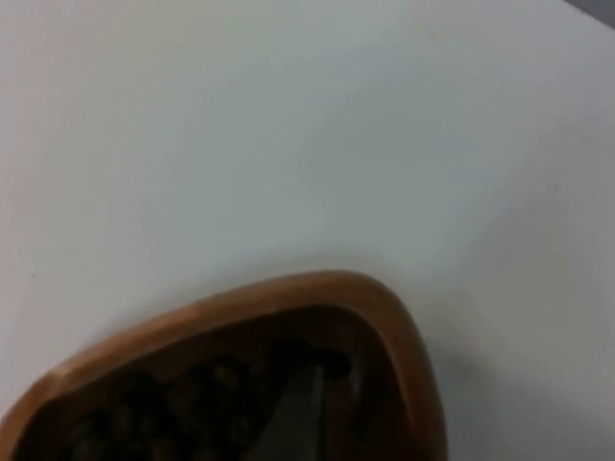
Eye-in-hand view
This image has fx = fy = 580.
- pixel (x=136, y=158)-pixel (x=70, y=409) closer to camera: pixel (x=70, y=409)
- camera-to-pixel (x=177, y=272) distance (centimetres): 15.6
- pixel (x=452, y=317) distance to camera (centimetres): 15.2
